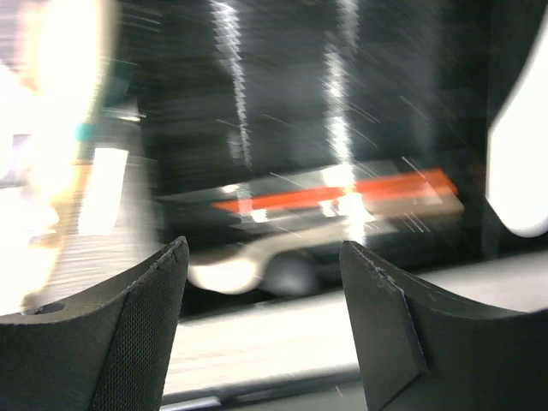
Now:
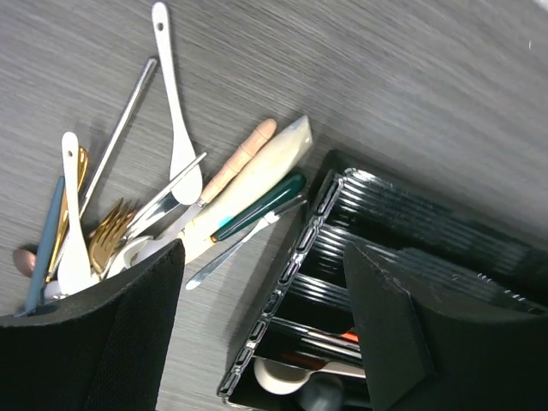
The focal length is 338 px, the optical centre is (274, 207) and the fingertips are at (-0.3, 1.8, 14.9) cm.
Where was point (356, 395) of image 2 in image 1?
[329, 258]
